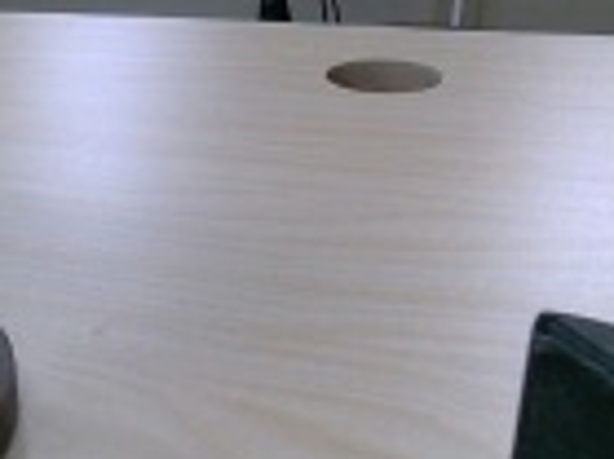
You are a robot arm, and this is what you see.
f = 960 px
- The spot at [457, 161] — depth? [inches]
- It's 14.2 inches away.
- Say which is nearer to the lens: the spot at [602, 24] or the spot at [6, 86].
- The spot at [6, 86] is nearer the lens.
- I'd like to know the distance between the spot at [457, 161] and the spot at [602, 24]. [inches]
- Around 49.8 inches, point to point.
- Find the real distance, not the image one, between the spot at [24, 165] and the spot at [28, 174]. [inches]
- approx 0.4 inches
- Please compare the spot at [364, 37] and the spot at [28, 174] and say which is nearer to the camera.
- The spot at [28, 174] is nearer.
